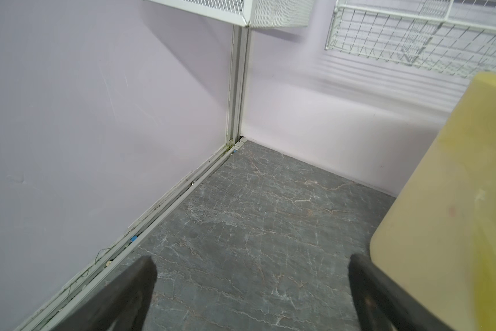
> left shift needed to align gripper with the yellow-lined bin located at (460, 196)?
No
> How much reach is still needed along the approach axis to get level with the yellow-lined bin located at (460, 196)?
82 millimeters
